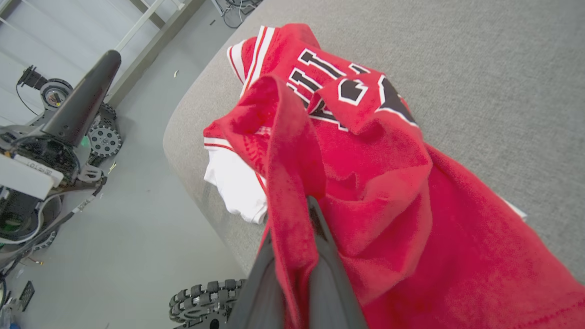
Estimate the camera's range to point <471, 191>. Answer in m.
Estimated at 0.14 meters.
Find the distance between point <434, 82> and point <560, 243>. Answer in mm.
Roughly 144 millimeters.
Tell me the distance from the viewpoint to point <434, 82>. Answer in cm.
Estimated at 21 centimeters.
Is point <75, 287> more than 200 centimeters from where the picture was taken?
No.
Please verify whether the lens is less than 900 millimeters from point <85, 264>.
No.
